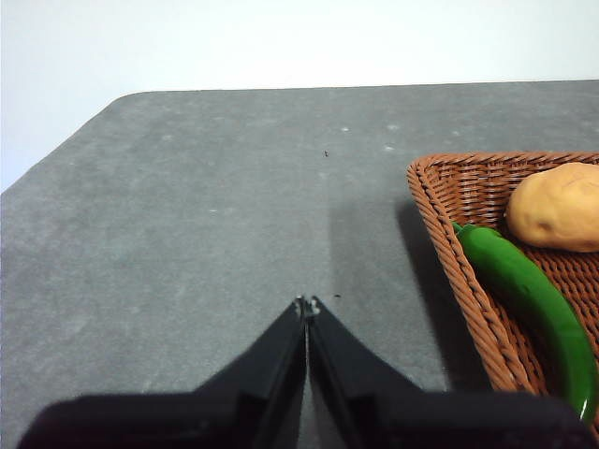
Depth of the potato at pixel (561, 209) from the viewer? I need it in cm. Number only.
29.1
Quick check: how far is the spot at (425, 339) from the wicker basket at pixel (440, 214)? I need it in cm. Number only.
8.1
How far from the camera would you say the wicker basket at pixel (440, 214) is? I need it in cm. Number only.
27.7
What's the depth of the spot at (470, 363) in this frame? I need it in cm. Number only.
25.7
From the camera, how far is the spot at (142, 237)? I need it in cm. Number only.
37.4
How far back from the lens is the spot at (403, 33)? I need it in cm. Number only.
71.1
